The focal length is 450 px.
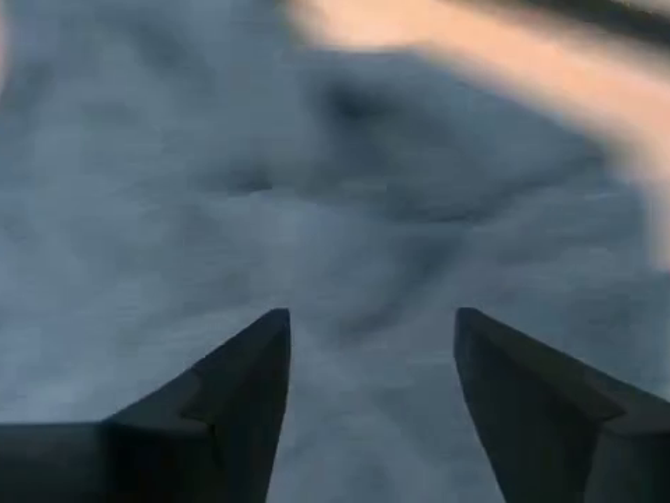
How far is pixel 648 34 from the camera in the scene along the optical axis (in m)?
0.198

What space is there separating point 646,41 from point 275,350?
218 mm

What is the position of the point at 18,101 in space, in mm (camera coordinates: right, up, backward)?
(-189, 90, -269)

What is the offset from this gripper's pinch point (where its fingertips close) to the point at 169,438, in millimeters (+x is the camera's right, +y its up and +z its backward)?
(-27, 1, 65)

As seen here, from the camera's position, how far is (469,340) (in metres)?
0.096

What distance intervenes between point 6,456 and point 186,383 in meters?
0.034

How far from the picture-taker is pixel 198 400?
62 mm

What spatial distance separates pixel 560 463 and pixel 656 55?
20.7 cm

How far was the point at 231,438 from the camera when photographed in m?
0.061

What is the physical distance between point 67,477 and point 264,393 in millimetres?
44

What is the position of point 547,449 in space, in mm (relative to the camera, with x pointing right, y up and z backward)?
(33, -30, -69)

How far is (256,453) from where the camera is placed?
0.074m

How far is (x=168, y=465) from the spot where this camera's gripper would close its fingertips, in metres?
0.071

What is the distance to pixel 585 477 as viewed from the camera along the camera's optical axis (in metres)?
0.060

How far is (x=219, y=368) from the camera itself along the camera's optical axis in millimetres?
72

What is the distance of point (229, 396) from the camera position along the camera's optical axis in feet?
0.208

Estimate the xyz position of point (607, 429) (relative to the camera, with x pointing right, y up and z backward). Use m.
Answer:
(0.034, -0.022, -0.056)

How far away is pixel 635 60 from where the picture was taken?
0.200 metres
